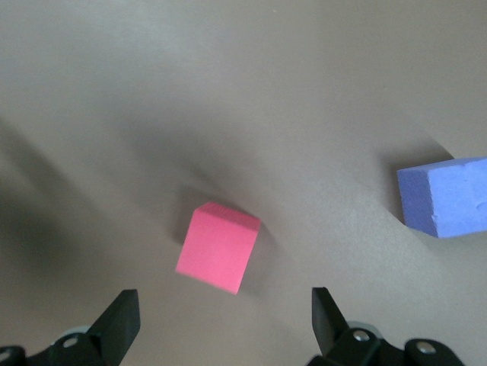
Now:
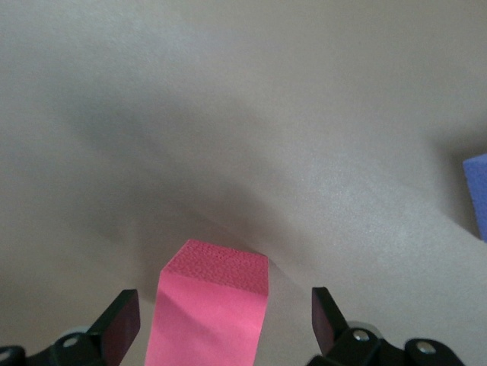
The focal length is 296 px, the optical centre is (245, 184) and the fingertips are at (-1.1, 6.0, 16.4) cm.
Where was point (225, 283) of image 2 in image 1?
[232, 222]
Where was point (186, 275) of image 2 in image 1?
[209, 214]
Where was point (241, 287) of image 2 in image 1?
[241, 225]
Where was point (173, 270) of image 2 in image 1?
[202, 210]
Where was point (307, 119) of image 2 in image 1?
[296, 131]
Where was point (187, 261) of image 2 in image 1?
[209, 209]
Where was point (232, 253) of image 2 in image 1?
[237, 213]
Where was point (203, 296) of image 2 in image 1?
[218, 227]
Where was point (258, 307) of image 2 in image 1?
[250, 237]
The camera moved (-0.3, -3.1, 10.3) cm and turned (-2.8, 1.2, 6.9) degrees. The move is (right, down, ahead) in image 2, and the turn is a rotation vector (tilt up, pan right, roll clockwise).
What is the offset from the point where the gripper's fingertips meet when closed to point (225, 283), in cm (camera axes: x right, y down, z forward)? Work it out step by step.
In image 1: (232, 222)
Lens distortion: small
Corrected for the turn = (232, 222) rotated by (2.8, -1.2, -6.9) degrees = (230, 209)
Parallax in y = 209 - 283 = -74 px
Pixels from centre = 209 - 184 = 25 px
Depth = (focal length * move down - pixels from centre * move ahead) / parallax = (296 * (-3.1) - 25 * 10.3) / (-74) = (-917.6 - 257.5) / (-74) = -1175.1 / (-74) = 15.9 cm
Right of the camera = (x - centre x) * depth / focal length = (225 - 245) * 15.9 / 296 = -1.1 cm
Down from the camera = (y - centre y) * depth / focal length = (283 - 184) * 15.9 / 296 = 5.3 cm
Offset = (right, down, depth) - fingertips = (-1.1, 5.3, 15.9) - (-1.1, 6.0, 16.4) = (0.0, -0.7, -0.5) cm
Would closing now pinch that exact spot? yes
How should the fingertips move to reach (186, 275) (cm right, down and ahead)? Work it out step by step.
In image 1: (209, 214)
Lens distortion: small
Corrected for the turn = (209, 214) rotated by (2.8, -1.2, -6.9) degrees = (206, 204)
Parallax in y = 204 - 275 = -71 px
Pixels from centre = 204 - 184 = 20 px
Depth = (focal length * move down - pixels from centre * move ahead) / parallax = (296 * (-3.1) - 20 * 10.3) / (-71) = (-917.6 - 206) / (-71) = -1123.6 / (-71) = 15.8 cm
Right of the camera = (x - centre x) * depth / focal length = (186 - 245) * 15.8 / 296 = -3.1 cm
Down from the camera = (y - centre y) * depth / focal length = (275 - 184) * 15.8 / 296 = 4.9 cm
Offset = (right, down, depth) - fingertips = (-3.1, 4.9, 15.8) - (-1.1, 6.0, 16.4) = (-2.0, -1.1, -0.6) cm
Would closing now pinch that exact spot? maybe
